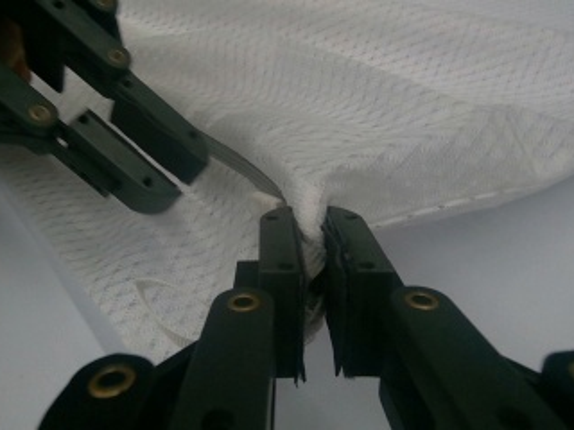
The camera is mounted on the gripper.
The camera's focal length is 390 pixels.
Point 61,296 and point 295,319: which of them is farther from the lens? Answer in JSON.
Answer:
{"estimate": "point 61,296"}
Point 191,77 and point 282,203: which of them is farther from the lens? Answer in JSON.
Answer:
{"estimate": "point 191,77"}
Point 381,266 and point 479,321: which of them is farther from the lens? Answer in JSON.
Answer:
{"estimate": "point 479,321"}
